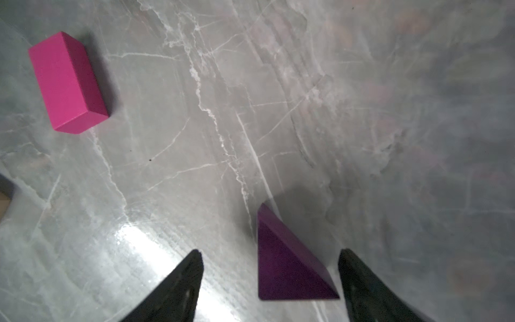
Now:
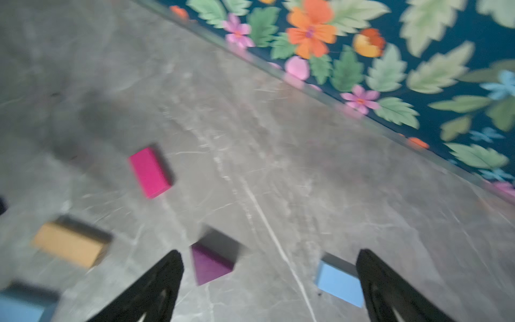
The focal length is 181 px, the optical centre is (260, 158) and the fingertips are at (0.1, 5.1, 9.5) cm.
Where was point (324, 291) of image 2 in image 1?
out of view
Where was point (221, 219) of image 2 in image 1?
[191, 188]
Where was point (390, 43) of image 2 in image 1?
out of view
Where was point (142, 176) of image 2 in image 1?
[50, 88]
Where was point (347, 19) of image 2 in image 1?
out of view
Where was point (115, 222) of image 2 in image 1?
[19, 167]
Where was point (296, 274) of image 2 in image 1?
out of view
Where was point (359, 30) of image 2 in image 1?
out of view
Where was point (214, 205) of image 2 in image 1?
[181, 162]
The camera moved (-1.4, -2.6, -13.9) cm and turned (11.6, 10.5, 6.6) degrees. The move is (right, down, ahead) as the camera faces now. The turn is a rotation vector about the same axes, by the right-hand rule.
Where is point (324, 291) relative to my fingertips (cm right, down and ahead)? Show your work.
In image 1: out of view, so can't triangulate
Estimated depth ~ 24.1 cm
Right of the camera ~ 8.5 cm
Down from the camera ~ 16.5 cm
From the fingertips = (right, down, depth) - fingertips = (8.5, 16.5, 24.1) - (0.1, 5.1, 9.5) = (8.4, 11.4, 14.6) cm
If I closed now, would that point be between the fingertips? no
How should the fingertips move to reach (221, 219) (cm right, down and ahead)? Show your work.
In image 1: (191, 188)
Lens distortion: small
Corrected for the turn = (191, 188) rotated by (-11.6, -10.5, -6.6) degrees = (150, 244)
Disparity in x = 150 - 221 = -71 px
Pixels from centre = 150 - 260 = -110 px
Depth = (focal length * move right - pixels from centre * move ahead) / disparity = (181 * (-1.4) - (-110) * (-13.9)) / (-71) = (-253.4 - 1529) / (-71) = -1782.4 / (-71) = 25.1 cm
Right of the camera ~ -5.4 cm
Down from the camera ~ 7.8 cm
From the fingertips = (right, down, depth) - fingertips = (-5.4, 7.8, 25.1) - (0.1, 5.1, 9.5) = (-5.5, 2.7, 15.6) cm
If I closed now, would that point be between the fingertips? no
